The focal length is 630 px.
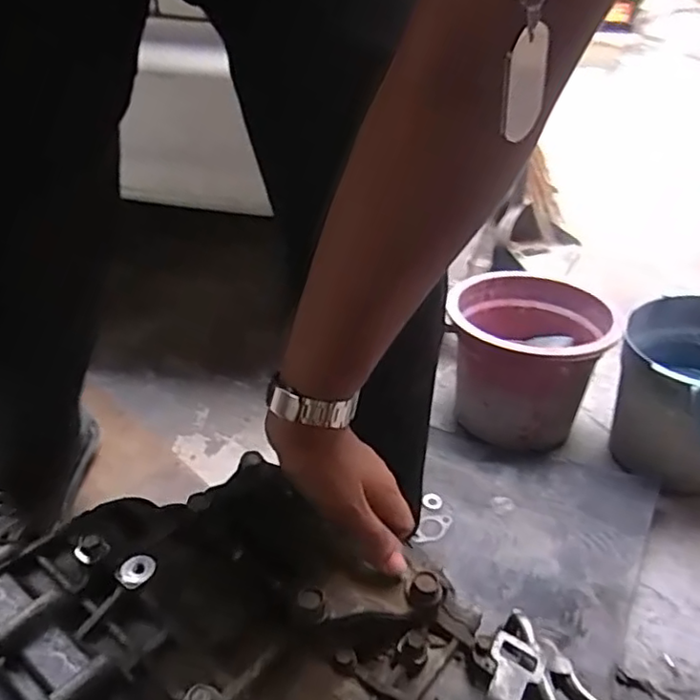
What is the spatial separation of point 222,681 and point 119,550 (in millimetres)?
124

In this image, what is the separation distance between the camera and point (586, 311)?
40.08 inches

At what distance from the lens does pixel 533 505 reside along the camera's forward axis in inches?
36.40

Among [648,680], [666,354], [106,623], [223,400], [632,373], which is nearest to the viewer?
[106,623]

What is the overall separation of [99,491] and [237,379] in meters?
0.332

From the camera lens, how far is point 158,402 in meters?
1.157

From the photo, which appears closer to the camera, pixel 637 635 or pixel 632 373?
pixel 637 635

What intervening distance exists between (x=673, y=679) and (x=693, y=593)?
0.141 m

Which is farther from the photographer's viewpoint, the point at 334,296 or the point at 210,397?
the point at 210,397

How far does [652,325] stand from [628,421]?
17.2 cm

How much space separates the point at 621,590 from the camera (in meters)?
0.767

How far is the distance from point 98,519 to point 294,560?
0.152m

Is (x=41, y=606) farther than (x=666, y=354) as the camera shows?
No

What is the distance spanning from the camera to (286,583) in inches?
15.66

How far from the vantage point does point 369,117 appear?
37.6 centimetres

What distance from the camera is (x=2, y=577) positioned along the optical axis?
40.6cm

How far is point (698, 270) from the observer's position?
1.727 meters

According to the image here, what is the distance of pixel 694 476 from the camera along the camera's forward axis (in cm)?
98.8

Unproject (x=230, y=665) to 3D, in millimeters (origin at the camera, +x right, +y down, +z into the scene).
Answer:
(-71, 188, 361)

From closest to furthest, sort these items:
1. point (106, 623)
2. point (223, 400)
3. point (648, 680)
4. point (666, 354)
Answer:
point (106, 623)
point (648, 680)
point (666, 354)
point (223, 400)

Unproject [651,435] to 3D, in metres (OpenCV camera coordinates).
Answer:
(0.495, 0.142, 1.009)

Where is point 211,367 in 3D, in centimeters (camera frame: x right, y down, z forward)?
(-25.7, 3.4, 116.9)

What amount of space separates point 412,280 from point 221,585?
0.231 m
